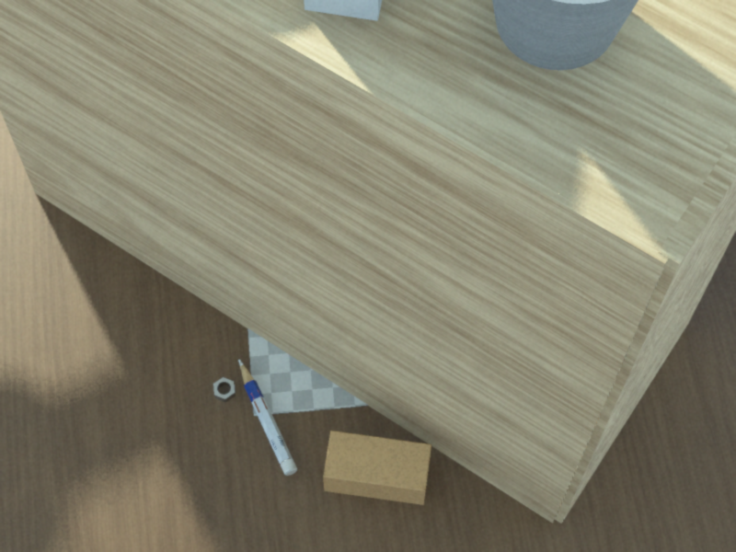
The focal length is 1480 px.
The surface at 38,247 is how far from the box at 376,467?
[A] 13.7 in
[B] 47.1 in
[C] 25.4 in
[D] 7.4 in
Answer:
A
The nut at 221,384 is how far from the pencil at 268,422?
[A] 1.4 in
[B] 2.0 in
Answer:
B
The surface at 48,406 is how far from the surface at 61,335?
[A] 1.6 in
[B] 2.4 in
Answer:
B
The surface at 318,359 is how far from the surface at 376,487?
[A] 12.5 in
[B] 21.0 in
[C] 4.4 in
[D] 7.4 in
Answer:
C
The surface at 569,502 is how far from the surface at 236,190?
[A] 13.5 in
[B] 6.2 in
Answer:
A
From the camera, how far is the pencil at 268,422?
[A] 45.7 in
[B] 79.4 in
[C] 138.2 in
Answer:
A
